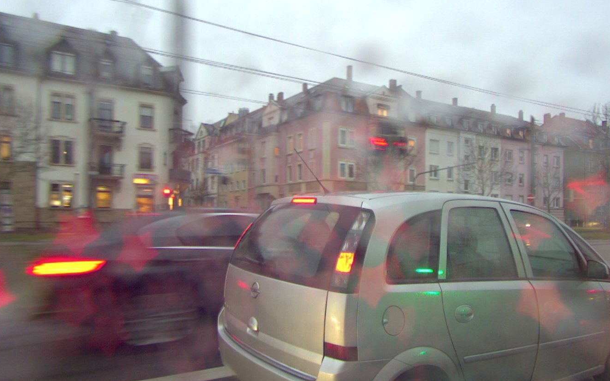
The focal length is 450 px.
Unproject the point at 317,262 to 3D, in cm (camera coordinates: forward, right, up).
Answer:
(225, 6, -35)

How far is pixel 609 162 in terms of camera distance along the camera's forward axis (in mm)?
39349

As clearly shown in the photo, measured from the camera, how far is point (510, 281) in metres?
3.32

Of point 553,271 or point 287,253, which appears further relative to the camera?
point 553,271

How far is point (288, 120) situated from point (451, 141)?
70.8 feet

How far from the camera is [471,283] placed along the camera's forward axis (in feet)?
9.37

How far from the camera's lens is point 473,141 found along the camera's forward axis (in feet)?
206

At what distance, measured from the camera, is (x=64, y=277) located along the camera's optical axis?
4254mm

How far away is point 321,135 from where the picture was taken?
162ft

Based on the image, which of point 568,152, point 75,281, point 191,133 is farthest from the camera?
point 568,152

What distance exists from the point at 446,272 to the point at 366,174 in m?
49.5

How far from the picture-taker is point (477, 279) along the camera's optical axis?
2.92 meters

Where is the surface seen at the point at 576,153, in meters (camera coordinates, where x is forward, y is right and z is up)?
(77.31, 44.81, 5.77)

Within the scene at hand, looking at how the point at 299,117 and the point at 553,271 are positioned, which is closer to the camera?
the point at 553,271

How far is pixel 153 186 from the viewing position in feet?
128

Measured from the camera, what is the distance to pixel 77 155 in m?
35.9

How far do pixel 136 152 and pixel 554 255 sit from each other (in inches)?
1525

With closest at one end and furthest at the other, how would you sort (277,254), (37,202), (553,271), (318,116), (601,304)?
(277,254)
(553,271)
(601,304)
(37,202)
(318,116)

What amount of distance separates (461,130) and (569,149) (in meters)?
29.7

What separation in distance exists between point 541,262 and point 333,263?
1.90 metres

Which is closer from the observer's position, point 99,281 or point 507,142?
point 99,281

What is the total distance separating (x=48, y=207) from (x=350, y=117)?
31.3m

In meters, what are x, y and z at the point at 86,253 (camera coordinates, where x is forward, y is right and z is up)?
(4.38, -2.17, -0.60)
